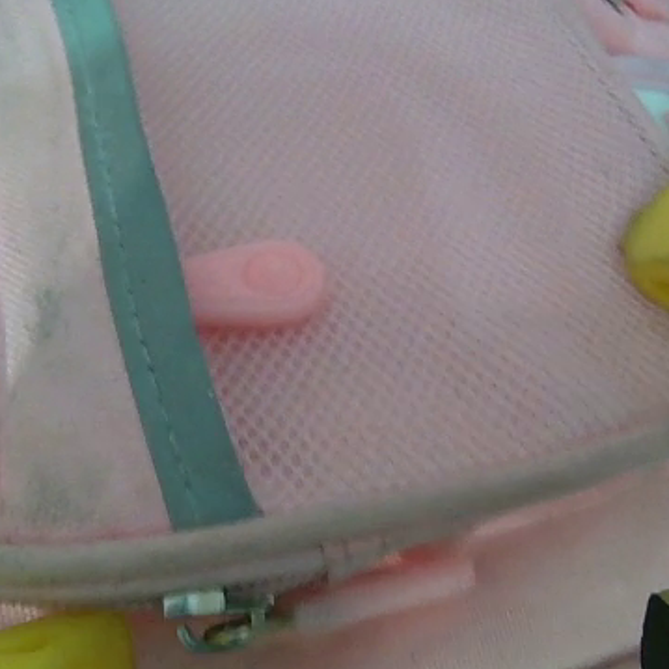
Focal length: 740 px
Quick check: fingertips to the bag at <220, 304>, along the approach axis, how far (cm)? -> ~1.8 centimetres.
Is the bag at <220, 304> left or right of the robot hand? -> Left.
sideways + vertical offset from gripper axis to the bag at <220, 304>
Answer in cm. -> 2.2 centimetres left, then 3.8 centimetres up.
